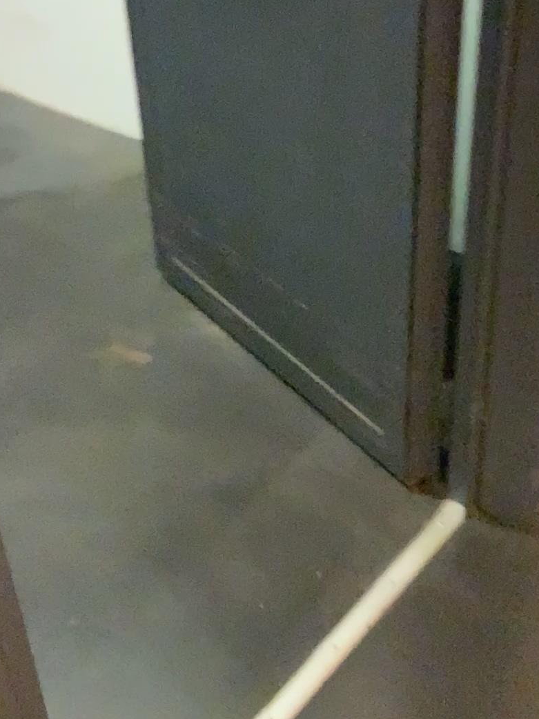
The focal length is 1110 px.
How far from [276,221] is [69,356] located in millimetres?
584

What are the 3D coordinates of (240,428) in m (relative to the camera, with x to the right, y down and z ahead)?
(-0.05, 0.13, 2.07)

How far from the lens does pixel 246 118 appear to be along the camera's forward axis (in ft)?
6.19

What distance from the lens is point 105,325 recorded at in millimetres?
2346

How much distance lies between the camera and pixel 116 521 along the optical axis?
6.25 ft

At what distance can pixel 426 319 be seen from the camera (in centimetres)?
169

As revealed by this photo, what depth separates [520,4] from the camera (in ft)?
4.36

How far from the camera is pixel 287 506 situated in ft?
6.29

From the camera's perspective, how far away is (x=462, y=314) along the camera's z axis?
5.51 ft

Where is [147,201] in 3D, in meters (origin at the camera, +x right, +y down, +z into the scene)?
(-0.26, -0.34, 2.38)

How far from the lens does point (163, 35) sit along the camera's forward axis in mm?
2017

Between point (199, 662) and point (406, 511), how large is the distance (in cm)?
43

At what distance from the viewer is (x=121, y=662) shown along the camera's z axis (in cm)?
168

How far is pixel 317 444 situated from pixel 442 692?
545 millimetres

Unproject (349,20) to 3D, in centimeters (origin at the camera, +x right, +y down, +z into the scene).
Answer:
(11, -48, 153)
